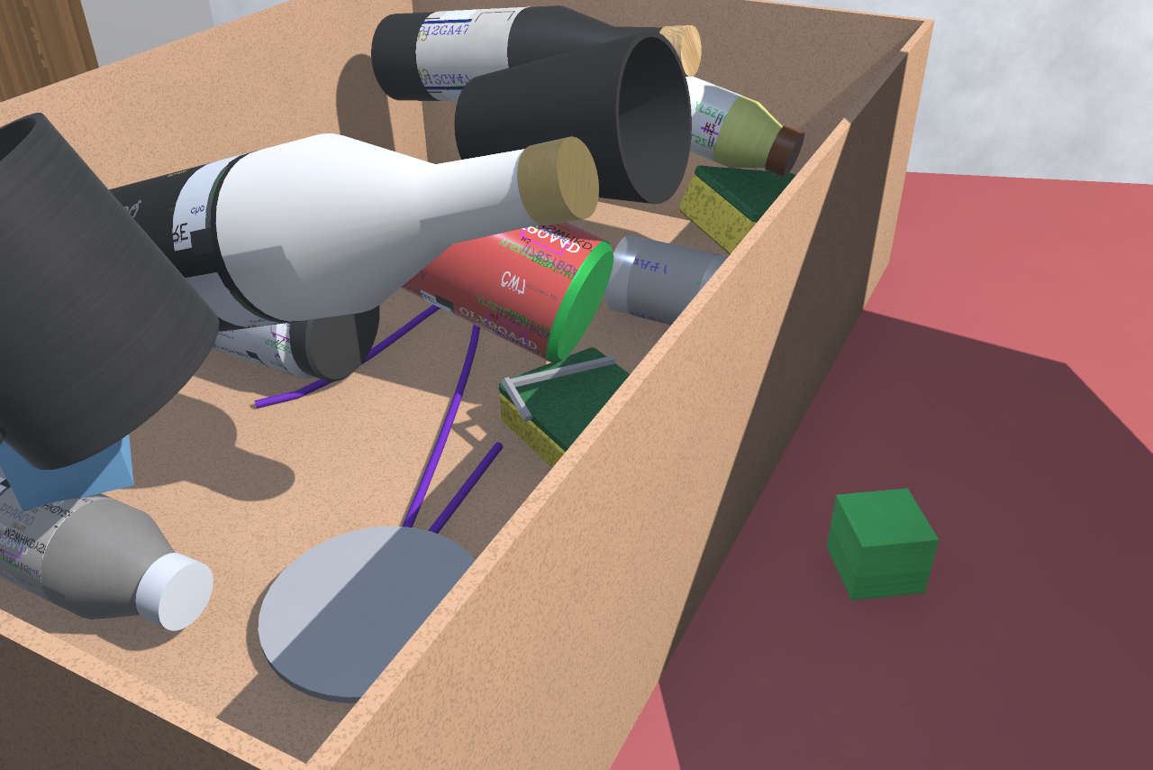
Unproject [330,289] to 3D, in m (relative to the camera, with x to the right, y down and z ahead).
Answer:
(-0.100, -0.038, 0.409)

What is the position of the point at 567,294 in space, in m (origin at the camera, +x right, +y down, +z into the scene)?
(-0.005, -0.047, 0.526)

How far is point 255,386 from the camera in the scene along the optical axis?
1.973ft

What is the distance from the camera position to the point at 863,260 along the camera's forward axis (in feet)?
2.043

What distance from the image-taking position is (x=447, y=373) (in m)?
0.611

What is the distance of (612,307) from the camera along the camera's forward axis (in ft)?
2.143

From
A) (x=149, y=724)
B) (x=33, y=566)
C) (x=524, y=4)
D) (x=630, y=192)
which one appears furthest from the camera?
(x=524, y=4)

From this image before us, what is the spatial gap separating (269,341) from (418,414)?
92 mm

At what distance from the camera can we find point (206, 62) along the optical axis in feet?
2.061

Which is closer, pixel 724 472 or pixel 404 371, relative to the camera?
pixel 724 472

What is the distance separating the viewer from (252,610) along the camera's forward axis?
0.456m

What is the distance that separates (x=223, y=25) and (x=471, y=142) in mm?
207

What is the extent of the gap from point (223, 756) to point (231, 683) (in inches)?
9.26

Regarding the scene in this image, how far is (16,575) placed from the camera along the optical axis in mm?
437

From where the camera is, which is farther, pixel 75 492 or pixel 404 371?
pixel 404 371

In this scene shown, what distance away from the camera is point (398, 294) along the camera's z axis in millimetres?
690

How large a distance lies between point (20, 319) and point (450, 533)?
22.3cm
